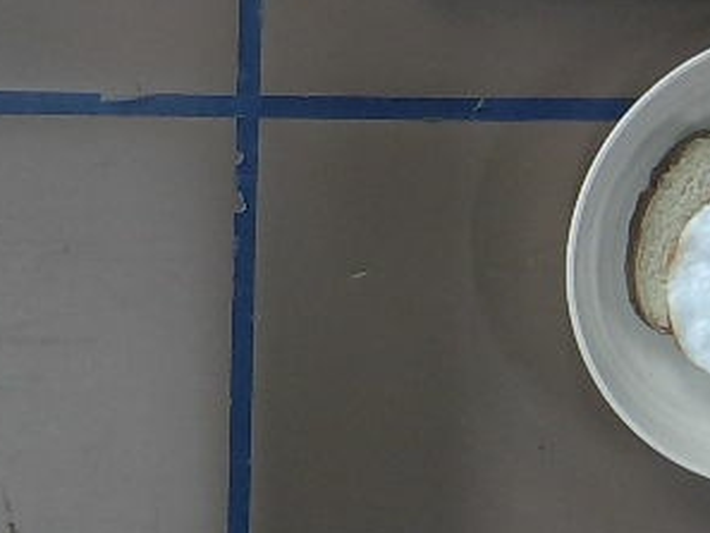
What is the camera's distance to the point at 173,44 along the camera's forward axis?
1.559 ft

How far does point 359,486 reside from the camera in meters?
0.516

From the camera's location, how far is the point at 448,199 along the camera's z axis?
502 millimetres

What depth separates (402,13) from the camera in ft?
1.597

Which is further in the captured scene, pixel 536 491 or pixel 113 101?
pixel 536 491

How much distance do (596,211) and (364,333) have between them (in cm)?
11.3

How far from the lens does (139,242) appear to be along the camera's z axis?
48.6 cm

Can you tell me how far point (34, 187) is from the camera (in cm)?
47.6

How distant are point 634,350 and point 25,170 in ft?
0.923

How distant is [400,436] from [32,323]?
0.574ft

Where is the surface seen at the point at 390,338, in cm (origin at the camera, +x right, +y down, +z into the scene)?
(1.6, 3.2, 50.8)

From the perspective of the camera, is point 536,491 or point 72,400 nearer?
point 72,400

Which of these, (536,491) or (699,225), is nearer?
(699,225)

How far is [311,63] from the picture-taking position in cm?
48.5

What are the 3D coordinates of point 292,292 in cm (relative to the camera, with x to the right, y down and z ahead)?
(-2.8, 1.2, 49.9)

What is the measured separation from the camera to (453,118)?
0.497 meters

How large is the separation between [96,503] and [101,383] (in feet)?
0.185

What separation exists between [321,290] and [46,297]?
0.124 m

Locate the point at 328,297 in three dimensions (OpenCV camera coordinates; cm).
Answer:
(-1.2, 1.4, 50.1)

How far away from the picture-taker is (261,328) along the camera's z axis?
49.9cm

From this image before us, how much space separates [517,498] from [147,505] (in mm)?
170
